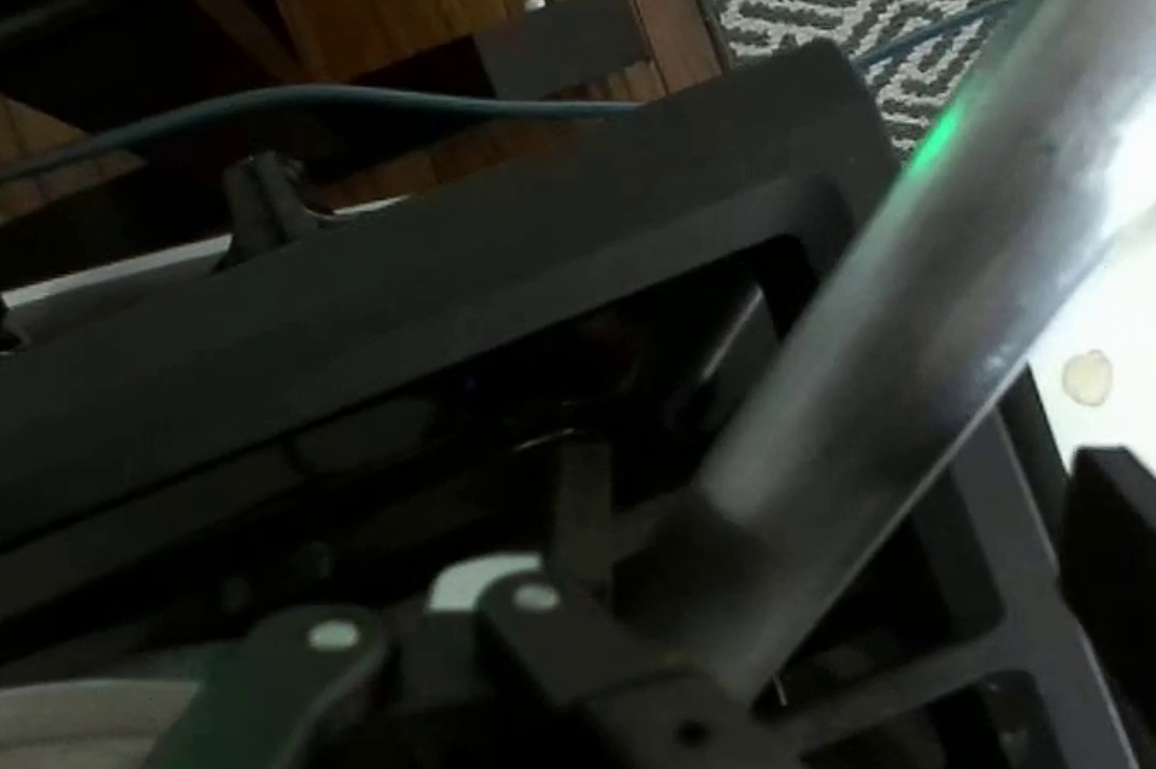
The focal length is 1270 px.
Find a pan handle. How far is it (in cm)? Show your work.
Position in the image: (1024, 199)
Endpoints: (925, 141), (1098, 258)
Size in the image = √((1098 − 925)² + (258 − 141)²) = 209 px
Real size ≈ 2.3 cm
Depth = focal length × real size / size in the image = 1270 × 2.3 / 209 = 14.0 cm
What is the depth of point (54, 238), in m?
1.080
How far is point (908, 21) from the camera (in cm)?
128.0
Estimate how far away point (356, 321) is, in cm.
25.2
